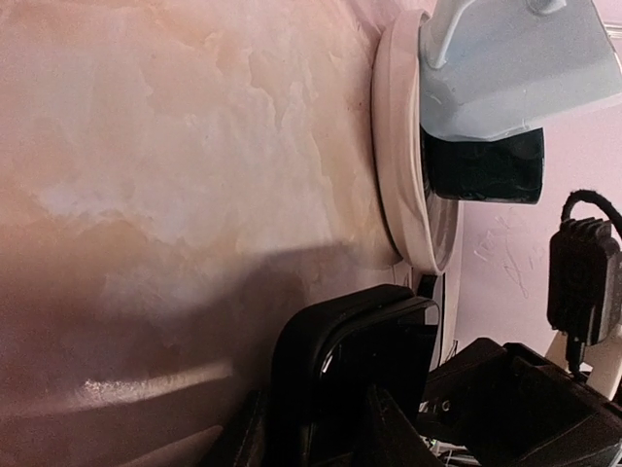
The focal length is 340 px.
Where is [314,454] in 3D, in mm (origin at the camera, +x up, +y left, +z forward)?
(-59, -1, 80)

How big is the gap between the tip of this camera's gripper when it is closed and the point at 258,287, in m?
0.039

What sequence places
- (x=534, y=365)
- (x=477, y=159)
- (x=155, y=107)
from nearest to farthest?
1. (x=155, y=107)
2. (x=534, y=365)
3. (x=477, y=159)

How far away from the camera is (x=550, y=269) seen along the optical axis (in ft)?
0.436

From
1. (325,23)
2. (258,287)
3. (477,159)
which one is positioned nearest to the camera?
(258,287)

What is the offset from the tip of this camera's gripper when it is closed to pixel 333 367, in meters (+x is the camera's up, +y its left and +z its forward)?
(0.018, -0.004, -0.014)

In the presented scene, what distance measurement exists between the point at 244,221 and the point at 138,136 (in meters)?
0.038

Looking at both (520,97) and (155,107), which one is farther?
(520,97)

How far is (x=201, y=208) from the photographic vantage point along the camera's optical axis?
0.077 m

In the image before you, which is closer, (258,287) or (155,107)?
(155,107)

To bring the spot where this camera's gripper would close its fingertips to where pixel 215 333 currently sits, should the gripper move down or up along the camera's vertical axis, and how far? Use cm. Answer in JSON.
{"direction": "up", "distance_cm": 2.6}

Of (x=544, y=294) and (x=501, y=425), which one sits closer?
(x=501, y=425)

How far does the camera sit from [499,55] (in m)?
0.126

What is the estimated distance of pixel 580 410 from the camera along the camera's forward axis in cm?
11.0

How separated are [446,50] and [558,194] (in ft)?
2.103

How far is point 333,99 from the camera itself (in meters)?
0.132

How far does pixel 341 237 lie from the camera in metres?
0.142

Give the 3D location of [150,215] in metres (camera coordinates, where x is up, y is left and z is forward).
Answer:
(0.004, 0.033, 0.065)

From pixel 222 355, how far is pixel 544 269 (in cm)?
72.7

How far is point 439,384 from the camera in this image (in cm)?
14.9

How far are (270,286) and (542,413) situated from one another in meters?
0.150

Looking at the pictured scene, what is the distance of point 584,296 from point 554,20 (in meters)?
0.122

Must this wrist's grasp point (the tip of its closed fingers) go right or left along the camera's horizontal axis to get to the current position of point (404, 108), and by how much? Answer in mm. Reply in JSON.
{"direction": "right", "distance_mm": 39}

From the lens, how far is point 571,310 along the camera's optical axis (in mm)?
122

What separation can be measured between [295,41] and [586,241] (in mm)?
139

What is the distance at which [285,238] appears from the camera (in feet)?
0.350

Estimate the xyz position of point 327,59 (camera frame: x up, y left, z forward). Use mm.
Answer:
(70, -6, 127)
